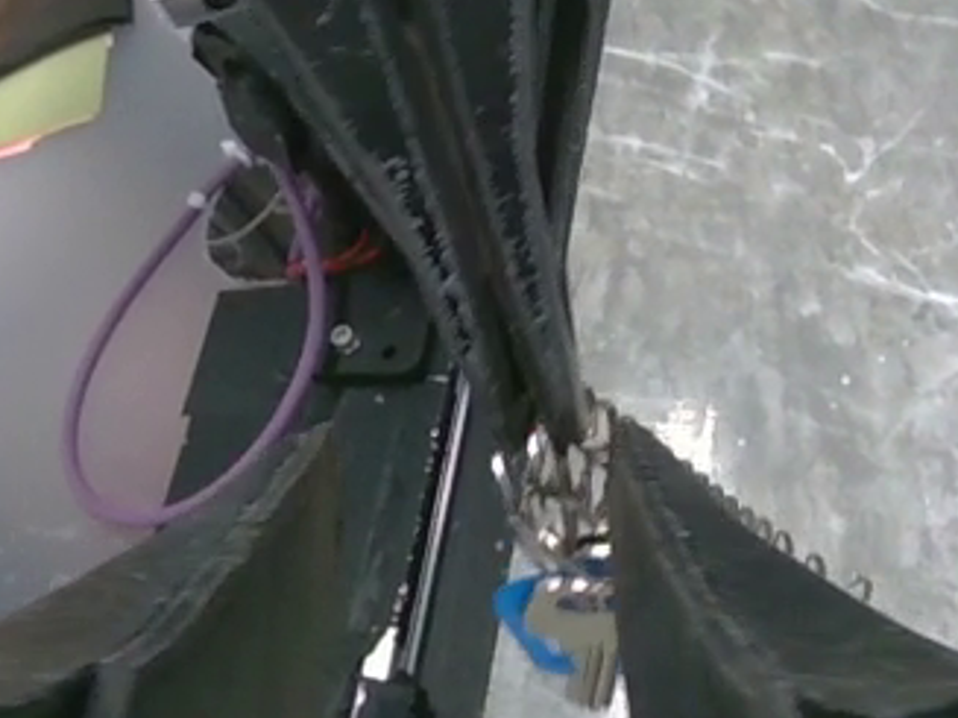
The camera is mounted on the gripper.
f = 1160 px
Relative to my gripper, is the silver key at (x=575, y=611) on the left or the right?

right

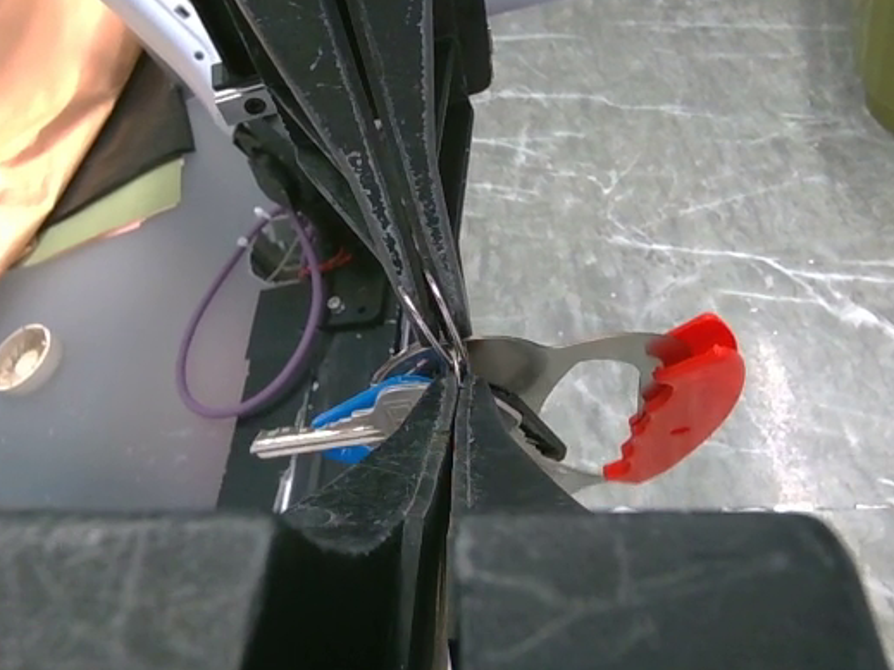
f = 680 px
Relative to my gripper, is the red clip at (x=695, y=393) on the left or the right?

right

